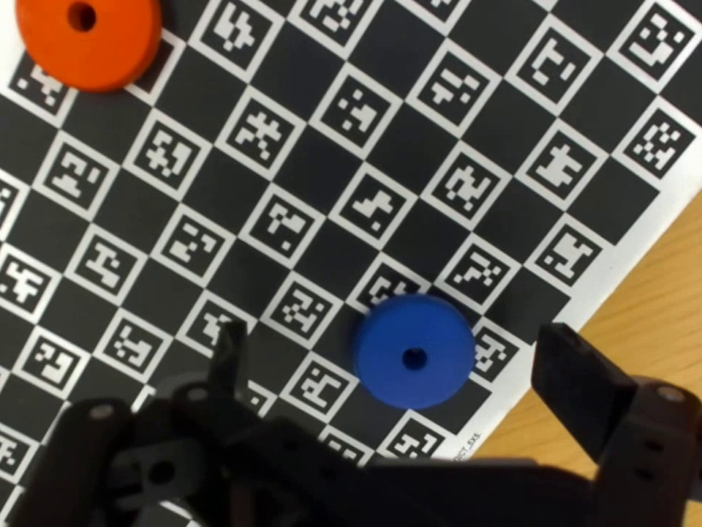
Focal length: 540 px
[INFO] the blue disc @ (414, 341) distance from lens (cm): 16
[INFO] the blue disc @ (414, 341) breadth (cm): 4
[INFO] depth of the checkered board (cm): 16
